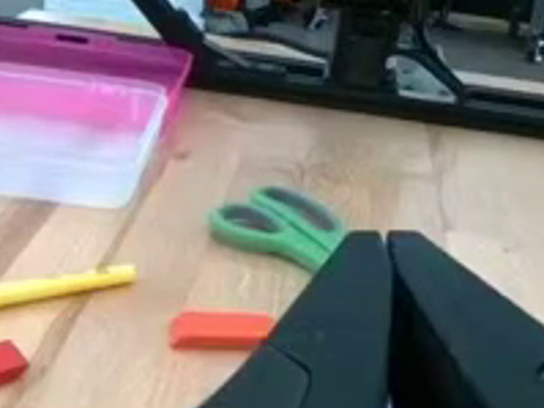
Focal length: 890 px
Q1. Please identify which of the spot at pixel [501, 220] and the spot at pixel [479, 294] is nearest the camera.
A1. the spot at pixel [479, 294]

Q2. the spot at pixel [329, 67] further from lens than the spot at pixel [241, 286]
A2. yes

Q3. Compare the spot at pixel [337, 28] with the spot at pixel [39, 184]: which one is closer to the camera?
A3. the spot at pixel [39, 184]

Q4. How far does the spot at pixel [64, 135] lie from the point of view of this shot?
A4. 24.1 inches

